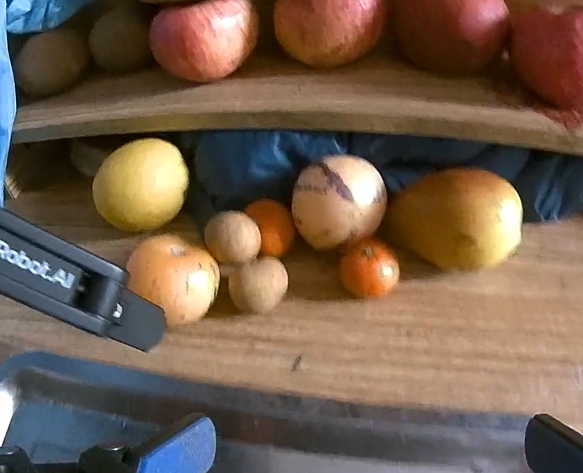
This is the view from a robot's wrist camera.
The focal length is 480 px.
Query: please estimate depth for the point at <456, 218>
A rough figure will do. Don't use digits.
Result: Twenty-one centimetres
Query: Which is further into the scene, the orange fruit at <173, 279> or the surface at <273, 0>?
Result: The surface at <273, 0>
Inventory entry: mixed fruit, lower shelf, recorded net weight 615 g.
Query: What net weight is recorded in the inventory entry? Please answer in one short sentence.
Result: The recorded net weight is 615 g.
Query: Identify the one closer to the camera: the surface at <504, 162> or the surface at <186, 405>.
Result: The surface at <186, 405>
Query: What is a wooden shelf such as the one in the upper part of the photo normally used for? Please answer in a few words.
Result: Storing or displaying items
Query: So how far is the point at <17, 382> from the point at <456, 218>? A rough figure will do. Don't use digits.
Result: Twenty-four centimetres
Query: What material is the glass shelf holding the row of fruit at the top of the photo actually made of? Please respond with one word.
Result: Wood
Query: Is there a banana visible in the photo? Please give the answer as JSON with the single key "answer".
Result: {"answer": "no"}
